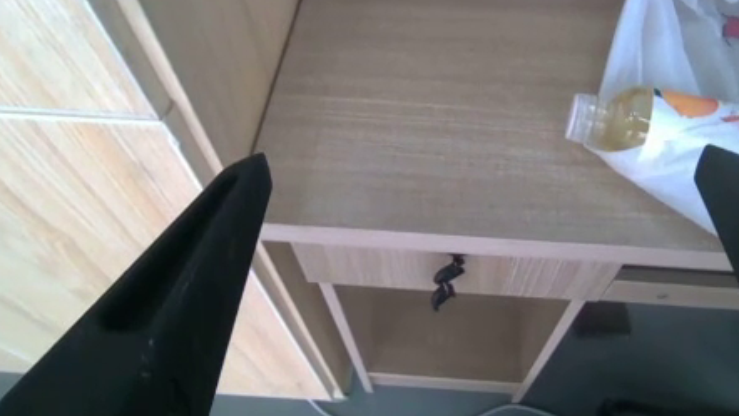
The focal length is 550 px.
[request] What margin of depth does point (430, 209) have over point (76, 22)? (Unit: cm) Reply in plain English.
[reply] 14.1 centimeters farther.
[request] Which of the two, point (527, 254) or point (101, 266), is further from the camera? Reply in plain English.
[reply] Point (101, 266) is more distant.
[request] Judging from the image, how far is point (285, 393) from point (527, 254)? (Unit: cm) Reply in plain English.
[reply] Around 66.9 centimeters, point to point.
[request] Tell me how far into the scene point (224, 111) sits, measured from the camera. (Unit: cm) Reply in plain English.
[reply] Around 40.0 centimeters.
